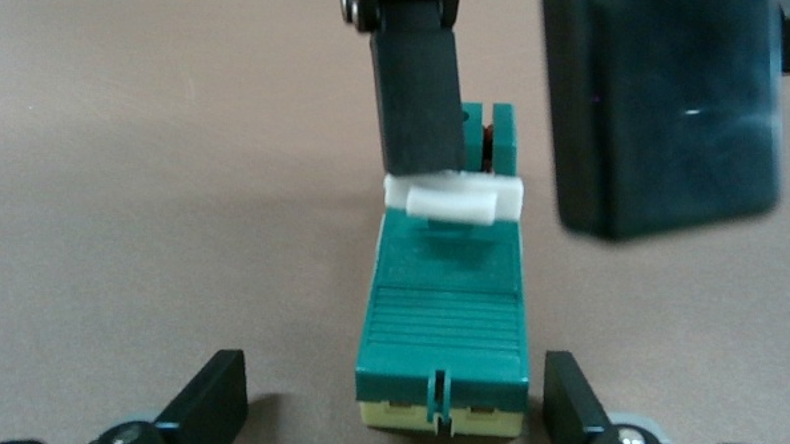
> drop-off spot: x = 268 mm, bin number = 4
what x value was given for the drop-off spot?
the drop-off spot's x value is 268 mm.
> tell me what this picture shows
a teal plastic switch with a white handle and a cream base sits on a plain surface, with black gripper parts around it.
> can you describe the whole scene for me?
a teal and cream switch with a white crosspiece lies on a plain grey-brown surface. black gripper parts come in from the top and from both bottom corners, and a dark blocky part at the upper right is blurry. nothing else is lying on the surface.
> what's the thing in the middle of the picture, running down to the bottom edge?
a teal knife switch
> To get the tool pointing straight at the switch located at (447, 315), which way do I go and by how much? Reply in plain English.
I'd say 0.6 inches to the right and 1.2 inches up.
